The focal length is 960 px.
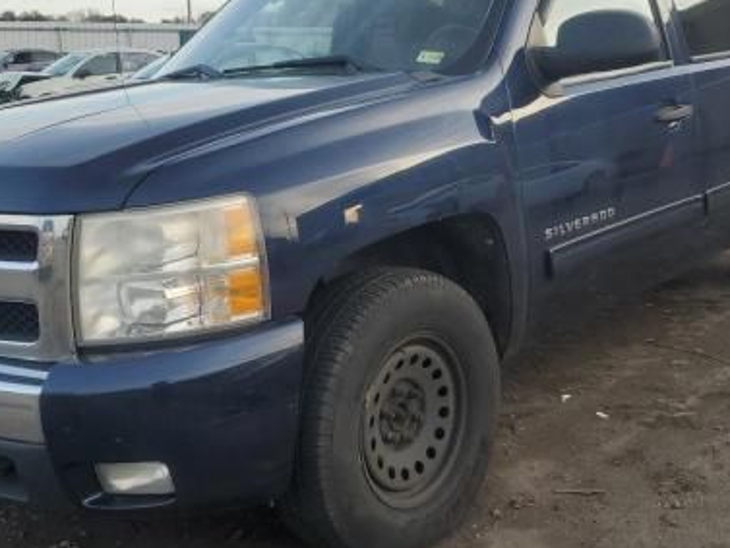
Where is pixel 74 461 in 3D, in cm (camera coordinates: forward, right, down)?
(230, -70, 45)

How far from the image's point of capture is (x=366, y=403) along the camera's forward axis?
2.67m

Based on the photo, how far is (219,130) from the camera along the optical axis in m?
2.51

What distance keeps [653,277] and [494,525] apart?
1.47 metres

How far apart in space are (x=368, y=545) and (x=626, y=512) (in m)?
0.94

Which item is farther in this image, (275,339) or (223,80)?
(223,80)

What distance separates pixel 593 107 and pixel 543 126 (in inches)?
12.4

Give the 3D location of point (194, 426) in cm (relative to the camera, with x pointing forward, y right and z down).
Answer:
(229, -41, 37)

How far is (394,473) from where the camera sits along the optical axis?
2.82 m

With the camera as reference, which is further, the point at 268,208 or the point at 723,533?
the point at 723,533

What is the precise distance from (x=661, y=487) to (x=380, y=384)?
120 cm

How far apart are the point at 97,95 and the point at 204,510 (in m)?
1.60

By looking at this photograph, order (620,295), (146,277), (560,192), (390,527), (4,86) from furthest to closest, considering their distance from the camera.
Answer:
(4,86) → (620,295) → (560,192) → (390,527) → (146,277)

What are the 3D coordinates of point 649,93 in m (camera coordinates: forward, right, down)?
(3.68, 1.10, -0.69)

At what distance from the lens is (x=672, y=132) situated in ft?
12.5

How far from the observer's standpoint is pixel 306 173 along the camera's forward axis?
2.46 meters

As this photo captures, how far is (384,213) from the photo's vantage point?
2.64 metres

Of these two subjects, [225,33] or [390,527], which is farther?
[225,33]

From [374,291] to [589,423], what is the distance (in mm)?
1610

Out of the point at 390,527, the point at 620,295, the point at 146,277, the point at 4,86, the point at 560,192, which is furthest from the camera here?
the point at 4,86

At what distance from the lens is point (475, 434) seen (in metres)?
3.02

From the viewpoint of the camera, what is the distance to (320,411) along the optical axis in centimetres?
249

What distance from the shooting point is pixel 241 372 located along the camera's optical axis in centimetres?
231
